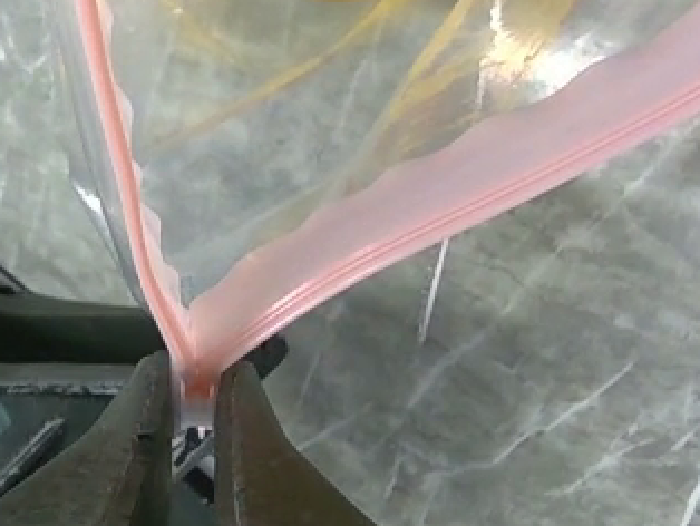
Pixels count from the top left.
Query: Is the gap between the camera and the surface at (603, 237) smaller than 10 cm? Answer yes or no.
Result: no
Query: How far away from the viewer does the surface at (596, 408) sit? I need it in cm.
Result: 22.3 cm
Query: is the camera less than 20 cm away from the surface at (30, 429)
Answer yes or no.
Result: yes
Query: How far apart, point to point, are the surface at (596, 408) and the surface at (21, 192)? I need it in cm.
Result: 28.9 cm
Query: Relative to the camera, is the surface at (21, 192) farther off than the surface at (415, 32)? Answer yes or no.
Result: yes
